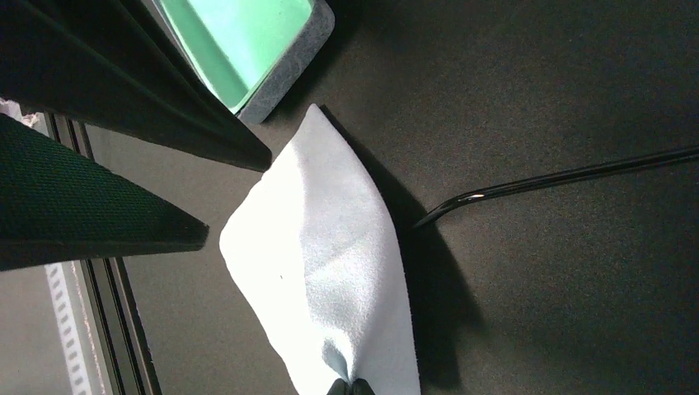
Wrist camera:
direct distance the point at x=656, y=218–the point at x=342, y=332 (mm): 97
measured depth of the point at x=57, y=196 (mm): 93
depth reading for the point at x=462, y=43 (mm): 123
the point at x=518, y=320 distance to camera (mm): 116
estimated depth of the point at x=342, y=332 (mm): 117
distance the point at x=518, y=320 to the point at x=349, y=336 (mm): 56
